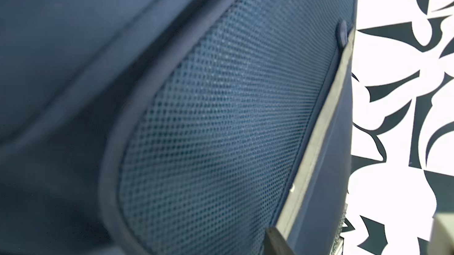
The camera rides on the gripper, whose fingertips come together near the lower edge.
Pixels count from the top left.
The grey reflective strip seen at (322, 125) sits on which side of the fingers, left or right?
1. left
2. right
2
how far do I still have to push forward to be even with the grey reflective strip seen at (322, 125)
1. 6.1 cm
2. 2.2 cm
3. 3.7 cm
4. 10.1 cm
1
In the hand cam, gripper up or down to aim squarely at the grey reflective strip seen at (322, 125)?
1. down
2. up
2
